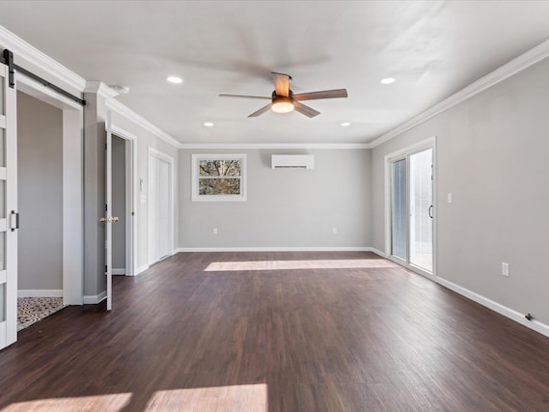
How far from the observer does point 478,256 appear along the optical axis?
3.39 metres

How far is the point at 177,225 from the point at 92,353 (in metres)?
4.48

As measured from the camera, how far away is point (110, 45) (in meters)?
2.47

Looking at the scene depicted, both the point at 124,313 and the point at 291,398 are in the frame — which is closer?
the point at 291,398

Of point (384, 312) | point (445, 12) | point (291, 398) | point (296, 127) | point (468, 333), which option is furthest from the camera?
point (296, 127)

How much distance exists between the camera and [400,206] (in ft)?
18.2

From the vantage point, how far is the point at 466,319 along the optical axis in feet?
9.44

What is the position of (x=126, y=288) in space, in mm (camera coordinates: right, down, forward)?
(-1943, 1090, 3861)

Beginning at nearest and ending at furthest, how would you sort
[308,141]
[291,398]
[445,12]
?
[291,398], [445,12], [308,141]

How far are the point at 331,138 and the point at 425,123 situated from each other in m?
2.01

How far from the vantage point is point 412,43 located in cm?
250

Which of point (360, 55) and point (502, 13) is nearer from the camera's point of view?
point (502, 13)

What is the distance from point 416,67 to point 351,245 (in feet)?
14.8

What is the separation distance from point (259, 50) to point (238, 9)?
1.80 feet

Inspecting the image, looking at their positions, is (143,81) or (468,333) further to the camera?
(143,81)

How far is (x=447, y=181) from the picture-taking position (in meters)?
3.97

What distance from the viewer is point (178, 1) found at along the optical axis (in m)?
1.94

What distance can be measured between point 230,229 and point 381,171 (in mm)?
3503

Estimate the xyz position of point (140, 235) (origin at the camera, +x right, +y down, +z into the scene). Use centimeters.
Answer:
(-216, 48, 473)

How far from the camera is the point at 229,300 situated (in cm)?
340

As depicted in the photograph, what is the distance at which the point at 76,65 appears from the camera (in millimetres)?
2826

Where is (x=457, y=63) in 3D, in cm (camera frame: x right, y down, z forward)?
(174, -136, 286)

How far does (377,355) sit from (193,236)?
17.1 ft
